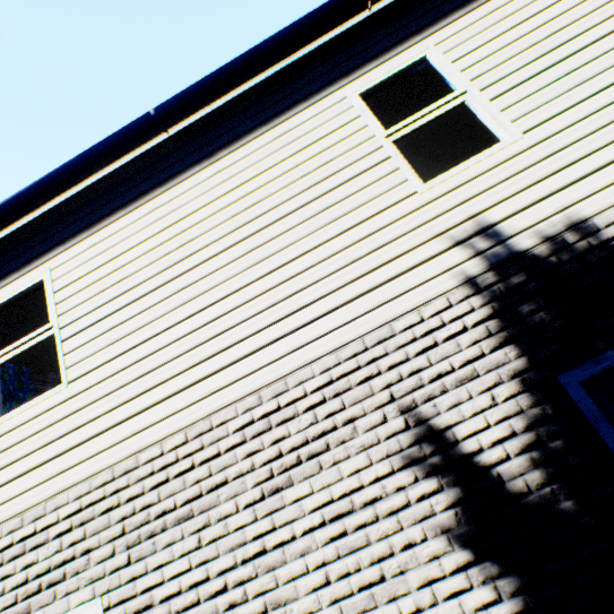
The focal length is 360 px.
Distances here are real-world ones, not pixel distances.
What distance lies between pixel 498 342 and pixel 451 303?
46 centimetres

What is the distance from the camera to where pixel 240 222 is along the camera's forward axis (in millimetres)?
3872

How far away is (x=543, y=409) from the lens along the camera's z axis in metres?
2.54

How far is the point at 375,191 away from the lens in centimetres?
355

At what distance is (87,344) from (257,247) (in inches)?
82.1

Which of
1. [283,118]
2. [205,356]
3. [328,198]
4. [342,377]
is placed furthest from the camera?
[283,118]

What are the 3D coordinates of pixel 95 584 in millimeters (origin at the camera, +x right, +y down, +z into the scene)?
(-1766, 2316, 2939)

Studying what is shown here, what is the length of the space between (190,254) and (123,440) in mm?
1938

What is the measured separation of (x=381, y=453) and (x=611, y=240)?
2.44 m

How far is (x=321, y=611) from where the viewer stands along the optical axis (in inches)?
96.6

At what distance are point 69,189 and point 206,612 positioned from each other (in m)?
4.63

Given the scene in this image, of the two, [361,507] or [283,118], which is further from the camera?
[283,118]

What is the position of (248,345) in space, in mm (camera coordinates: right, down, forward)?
(-542, 359, 3339)

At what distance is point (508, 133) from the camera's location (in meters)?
3.42

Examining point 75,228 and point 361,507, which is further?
point 75,228

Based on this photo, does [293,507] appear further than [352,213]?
No

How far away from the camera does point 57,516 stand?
10.7 ft

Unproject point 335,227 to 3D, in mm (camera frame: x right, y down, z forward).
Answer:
(275, -760, 3534)

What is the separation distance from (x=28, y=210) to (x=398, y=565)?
5.34 meters

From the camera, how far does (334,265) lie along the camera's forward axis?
3.39m

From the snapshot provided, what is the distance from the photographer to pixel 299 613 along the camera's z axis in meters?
2.49

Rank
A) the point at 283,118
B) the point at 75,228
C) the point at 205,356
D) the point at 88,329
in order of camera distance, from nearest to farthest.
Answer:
the point at 205,356 < the point at 88,329 < the point at 283,118 < the point at 75,228

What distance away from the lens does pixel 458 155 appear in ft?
22.6
